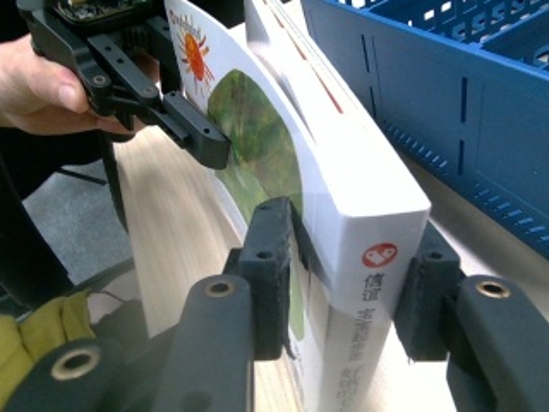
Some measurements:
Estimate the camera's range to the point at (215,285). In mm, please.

69 millimeters.

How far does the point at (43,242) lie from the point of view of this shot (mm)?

494 millimeters.

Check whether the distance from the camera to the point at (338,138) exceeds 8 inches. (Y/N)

N.

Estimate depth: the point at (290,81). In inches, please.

4 inches.

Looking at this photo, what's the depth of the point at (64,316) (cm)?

34 centimeters.

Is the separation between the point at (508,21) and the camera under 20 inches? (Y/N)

Y.

